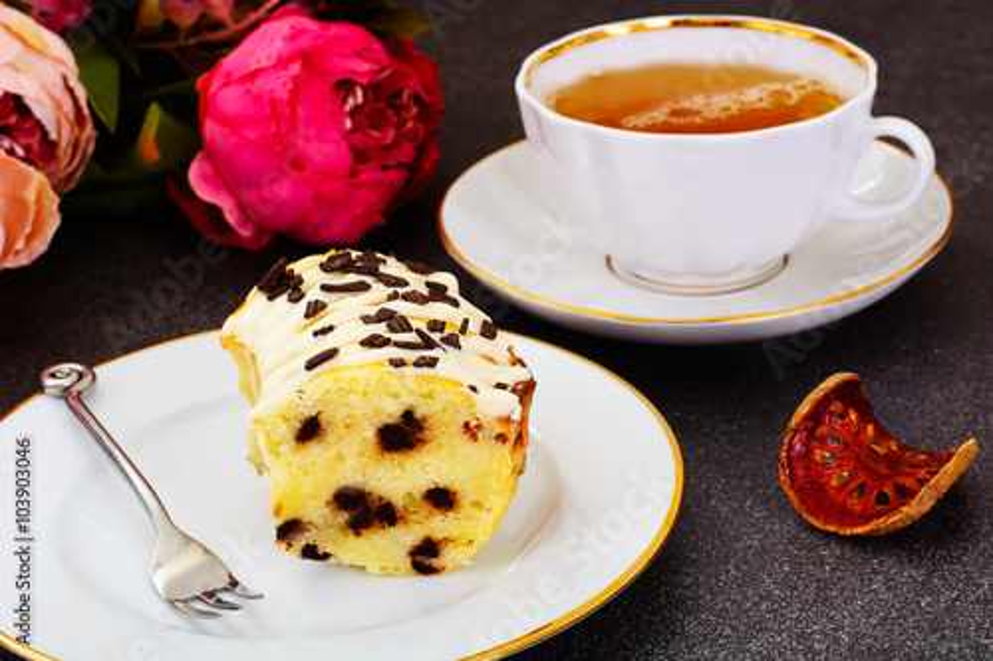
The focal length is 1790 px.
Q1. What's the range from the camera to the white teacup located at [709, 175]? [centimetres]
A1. About 52.2 centimetres.

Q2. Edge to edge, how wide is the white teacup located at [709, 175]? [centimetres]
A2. About 8.3 centimetres.

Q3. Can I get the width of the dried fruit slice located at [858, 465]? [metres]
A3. About 0.043 metres.

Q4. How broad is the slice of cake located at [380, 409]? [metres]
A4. About 0.070 metres.

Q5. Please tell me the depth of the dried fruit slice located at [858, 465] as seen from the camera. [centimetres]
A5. About 46.9 centimetres.

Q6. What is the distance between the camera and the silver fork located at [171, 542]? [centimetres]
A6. About 45.1 centimetres.

